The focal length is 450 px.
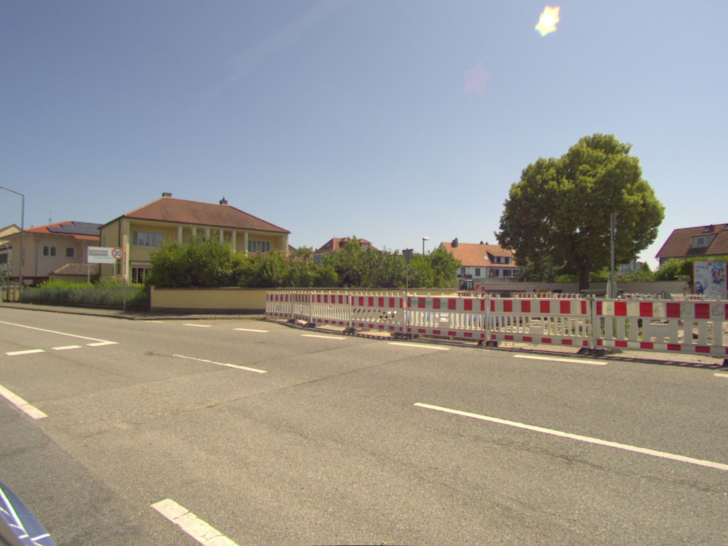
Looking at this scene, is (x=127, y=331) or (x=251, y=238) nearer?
(x=127, y=331)

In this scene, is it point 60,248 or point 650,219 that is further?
point 60,248

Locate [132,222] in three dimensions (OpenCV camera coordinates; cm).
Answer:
(-1947, -409, 3805)

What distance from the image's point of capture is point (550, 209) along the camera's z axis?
33004mm

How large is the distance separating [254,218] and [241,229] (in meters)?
3.88

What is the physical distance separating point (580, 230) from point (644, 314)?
25.8 meters

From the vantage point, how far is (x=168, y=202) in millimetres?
42240

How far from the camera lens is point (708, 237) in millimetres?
57890

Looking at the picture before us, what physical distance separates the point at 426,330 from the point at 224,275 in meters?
12.6

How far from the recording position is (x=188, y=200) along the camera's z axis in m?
44.3

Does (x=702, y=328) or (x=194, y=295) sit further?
(x=194, y=295)

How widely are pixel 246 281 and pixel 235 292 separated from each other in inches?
27.0

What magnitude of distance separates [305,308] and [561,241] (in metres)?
25.4

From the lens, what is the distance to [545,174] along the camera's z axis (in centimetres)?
3488

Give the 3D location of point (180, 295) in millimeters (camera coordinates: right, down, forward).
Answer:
(-8509, 1009, 21030)

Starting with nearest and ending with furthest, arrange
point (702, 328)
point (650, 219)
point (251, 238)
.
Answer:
point (702, 328)
point (650, 219)
point (251, 238)

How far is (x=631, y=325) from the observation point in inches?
496

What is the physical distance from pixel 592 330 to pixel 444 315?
3534 millimetres

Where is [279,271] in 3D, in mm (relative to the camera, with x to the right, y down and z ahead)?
(-3796, -41, 20430)

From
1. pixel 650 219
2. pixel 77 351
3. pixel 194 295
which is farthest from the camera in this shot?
pixel 650 219

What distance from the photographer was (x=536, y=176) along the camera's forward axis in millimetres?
35665

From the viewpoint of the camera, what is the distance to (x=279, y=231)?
45452 millimetres

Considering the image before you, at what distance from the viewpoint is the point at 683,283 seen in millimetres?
31064
